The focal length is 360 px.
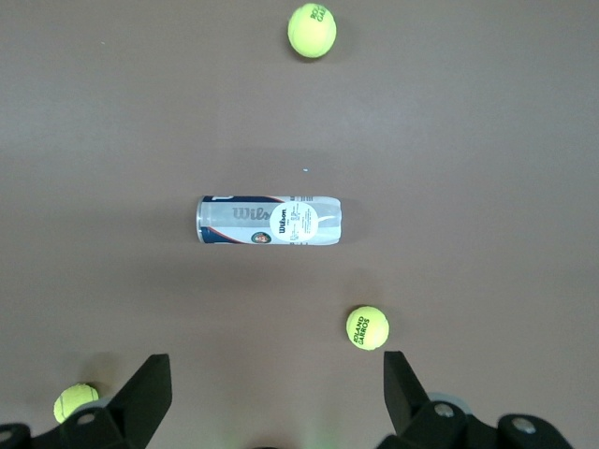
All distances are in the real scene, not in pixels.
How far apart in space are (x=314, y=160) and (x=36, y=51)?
46.0 centimetres

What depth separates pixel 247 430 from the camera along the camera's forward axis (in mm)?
671

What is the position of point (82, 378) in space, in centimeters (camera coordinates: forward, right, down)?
(65.4, -39.9, 27.8)

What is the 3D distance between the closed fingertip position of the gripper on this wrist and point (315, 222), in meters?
0.37

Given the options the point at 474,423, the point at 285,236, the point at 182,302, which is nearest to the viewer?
the point at 474,423

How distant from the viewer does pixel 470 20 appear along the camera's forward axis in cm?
53.9

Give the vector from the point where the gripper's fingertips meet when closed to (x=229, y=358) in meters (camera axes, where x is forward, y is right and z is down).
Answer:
(0.480, -0.117, 0.177)

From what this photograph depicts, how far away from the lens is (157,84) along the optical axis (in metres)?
0.56

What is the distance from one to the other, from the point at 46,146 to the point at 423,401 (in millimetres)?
674

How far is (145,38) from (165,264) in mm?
358

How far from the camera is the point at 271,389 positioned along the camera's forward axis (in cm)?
65.4

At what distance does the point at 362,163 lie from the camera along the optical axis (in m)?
0.58

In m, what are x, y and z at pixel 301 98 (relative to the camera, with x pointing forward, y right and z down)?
(0.563, 0.000, -0.198)

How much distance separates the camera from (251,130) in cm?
57.2

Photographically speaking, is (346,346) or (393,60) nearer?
(393,60)

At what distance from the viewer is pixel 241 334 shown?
0.64 meters

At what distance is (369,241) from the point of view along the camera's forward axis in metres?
0.60

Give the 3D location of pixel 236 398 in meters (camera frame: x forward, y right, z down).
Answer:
(0.658, -0.119, 0.315)

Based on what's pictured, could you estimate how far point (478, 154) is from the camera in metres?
0.57

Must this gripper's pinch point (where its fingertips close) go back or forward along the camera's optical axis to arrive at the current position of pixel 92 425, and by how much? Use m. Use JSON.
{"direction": "back", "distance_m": 0.064}

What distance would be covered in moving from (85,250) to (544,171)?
76.9 centimetres

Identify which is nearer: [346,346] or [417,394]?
[417,394]

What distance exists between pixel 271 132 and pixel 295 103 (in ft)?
0.19

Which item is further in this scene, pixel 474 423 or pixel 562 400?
pixel 562 400

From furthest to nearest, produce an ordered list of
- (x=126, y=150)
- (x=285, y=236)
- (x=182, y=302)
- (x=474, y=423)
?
(x=182, y=302) > (x=126, y=150) > (x=285, y=236) > (x=474, y=423)

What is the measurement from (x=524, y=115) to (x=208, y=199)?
0.51 m

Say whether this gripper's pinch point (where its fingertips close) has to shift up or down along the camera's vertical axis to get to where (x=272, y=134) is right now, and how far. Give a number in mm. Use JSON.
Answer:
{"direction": "up", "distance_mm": 205}
